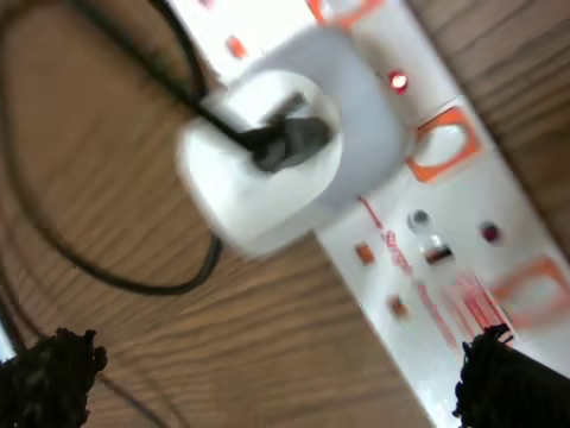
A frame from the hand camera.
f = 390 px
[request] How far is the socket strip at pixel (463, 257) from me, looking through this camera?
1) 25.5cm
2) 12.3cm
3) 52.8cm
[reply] 2)
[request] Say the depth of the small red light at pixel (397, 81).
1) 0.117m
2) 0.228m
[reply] 1)
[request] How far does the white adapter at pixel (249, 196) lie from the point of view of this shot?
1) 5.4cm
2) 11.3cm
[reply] 2)
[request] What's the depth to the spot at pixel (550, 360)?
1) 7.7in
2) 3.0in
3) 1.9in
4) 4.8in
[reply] 4)
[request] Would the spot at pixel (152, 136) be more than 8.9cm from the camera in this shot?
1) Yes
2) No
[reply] 1)
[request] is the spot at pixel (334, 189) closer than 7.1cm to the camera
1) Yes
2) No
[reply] 2)
